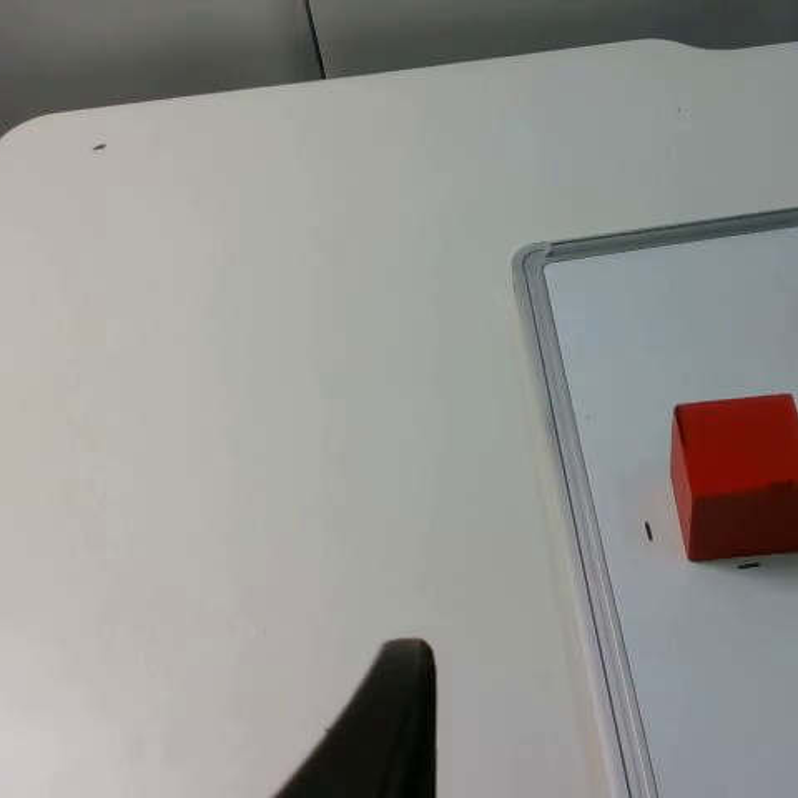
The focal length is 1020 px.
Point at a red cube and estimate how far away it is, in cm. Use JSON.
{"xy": [742, 469], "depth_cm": 41.3}
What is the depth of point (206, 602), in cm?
46.1
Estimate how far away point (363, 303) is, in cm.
58.6
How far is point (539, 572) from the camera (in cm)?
45.6
